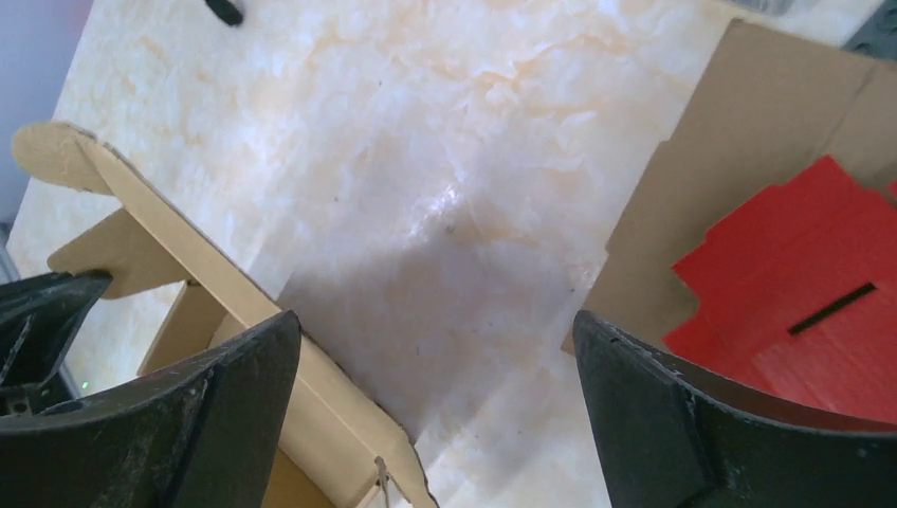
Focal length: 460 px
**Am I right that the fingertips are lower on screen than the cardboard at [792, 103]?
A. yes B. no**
A.

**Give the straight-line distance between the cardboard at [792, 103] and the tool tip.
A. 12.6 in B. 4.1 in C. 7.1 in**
C.

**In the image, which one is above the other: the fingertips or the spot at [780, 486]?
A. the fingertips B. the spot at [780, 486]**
A.

